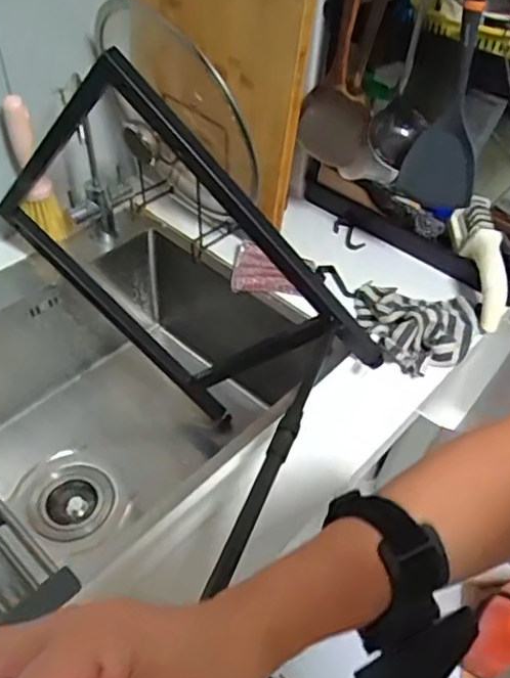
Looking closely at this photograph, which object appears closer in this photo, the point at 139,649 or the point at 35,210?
the point at 139,649

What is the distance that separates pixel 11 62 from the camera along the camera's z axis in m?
0.998

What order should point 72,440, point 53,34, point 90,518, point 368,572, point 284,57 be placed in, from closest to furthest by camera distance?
point 368,572 → point 284,57 → point 90,518 → point 53,34 → point 72,440

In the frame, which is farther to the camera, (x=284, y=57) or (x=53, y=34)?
(x=53, y=34)

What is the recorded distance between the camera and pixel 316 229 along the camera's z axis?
93.5 cm

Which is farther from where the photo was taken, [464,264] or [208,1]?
[464,264]

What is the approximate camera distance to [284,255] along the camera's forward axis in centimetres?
66.4

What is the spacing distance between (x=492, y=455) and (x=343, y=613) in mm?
128

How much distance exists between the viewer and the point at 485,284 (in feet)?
2.877

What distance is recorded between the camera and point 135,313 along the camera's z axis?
3.499 ft

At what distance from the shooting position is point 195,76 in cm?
75.6

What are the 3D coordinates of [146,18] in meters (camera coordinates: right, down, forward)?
(-0.127, -0.378, 0.737)

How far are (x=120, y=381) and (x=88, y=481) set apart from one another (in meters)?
0.224

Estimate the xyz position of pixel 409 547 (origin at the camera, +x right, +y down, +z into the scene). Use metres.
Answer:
(0.077, 0.104, 0.312)

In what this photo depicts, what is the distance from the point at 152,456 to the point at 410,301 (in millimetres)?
538

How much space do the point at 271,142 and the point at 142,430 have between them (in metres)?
0.551

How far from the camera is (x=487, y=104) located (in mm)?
807

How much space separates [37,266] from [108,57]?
413 millimetres

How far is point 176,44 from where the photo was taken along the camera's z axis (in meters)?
0.726

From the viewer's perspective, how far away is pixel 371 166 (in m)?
0.885

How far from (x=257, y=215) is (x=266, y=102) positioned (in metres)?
0.196

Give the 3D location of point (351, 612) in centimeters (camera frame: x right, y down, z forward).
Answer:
(4.5, 12.6, 28.9)

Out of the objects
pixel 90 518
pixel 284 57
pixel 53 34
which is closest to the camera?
pixel 284 57
